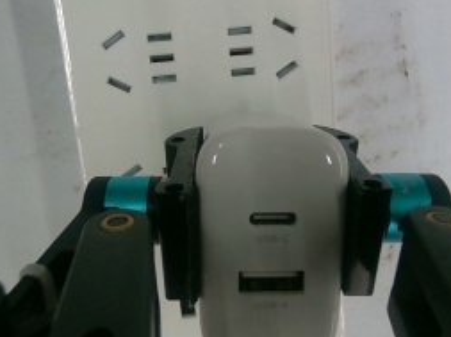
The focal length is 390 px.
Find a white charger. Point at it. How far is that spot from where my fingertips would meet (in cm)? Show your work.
Where the fingertips would meet: pixel (256, 204), depth ≈ 11.2 cm
White charger: pixel (271, 172), depth ≈ 8.3 cm
Forward = object depth − fingertip depth = 8.3 − 11.2 = -2.9 cm
Right of the fingertips ≈ 0.1 cm
Down from the fingertips ≈ -0.9 cm
Straight-line distance = √(forward² + right² + down²) = √((-2.9)² + 0.1² + (-0.9)²) = 3.0 cm
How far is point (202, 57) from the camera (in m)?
0.123
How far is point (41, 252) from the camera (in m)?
0.160
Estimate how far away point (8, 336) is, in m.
0.056
